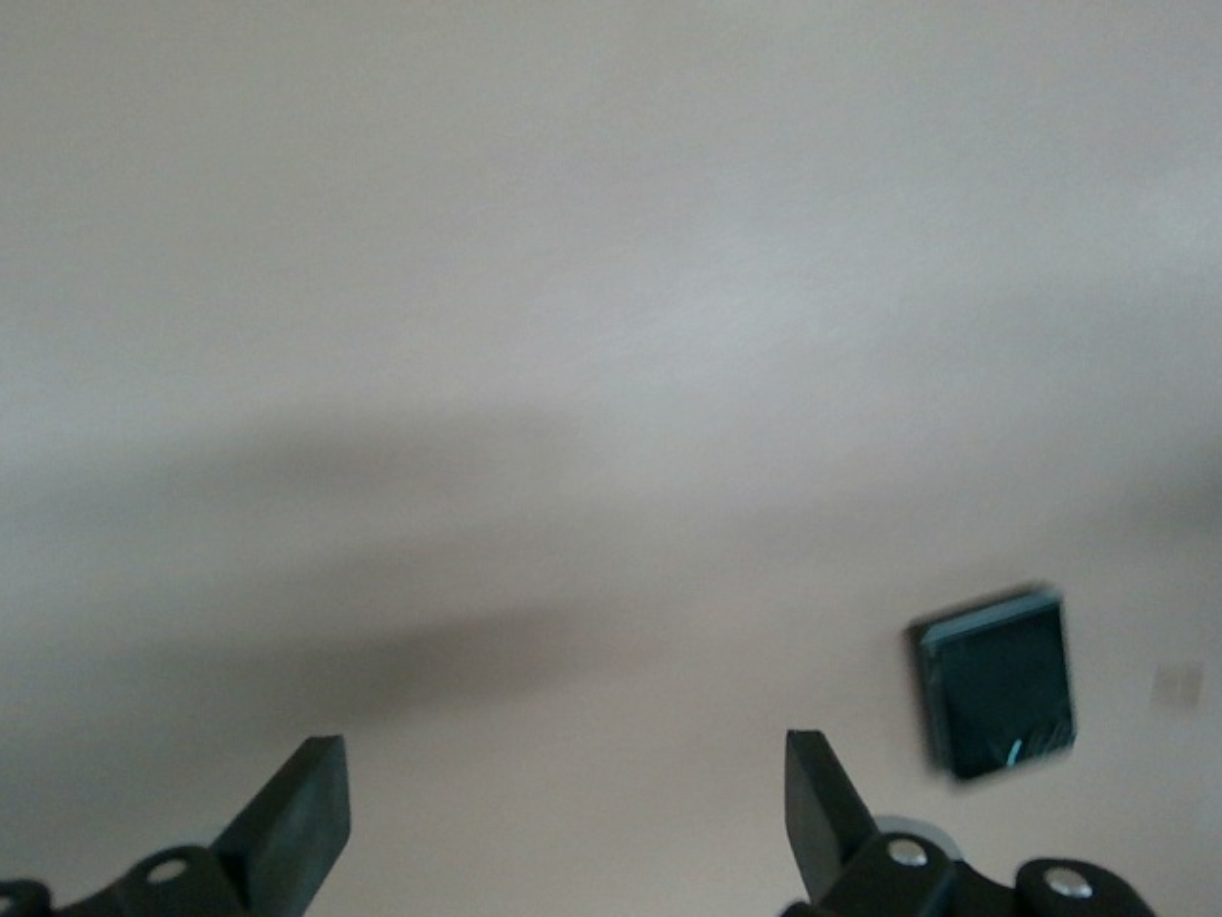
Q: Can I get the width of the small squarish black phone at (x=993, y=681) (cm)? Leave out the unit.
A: 7.5
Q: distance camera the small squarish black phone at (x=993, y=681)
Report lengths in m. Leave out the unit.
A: 0.346
